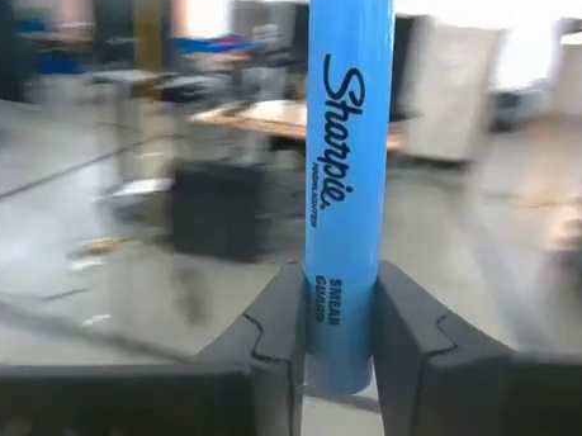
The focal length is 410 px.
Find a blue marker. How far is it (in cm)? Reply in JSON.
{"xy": [350, 3], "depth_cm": 7.6}
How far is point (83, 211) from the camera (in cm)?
309.5
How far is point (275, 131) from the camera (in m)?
2.444
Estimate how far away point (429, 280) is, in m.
2.786
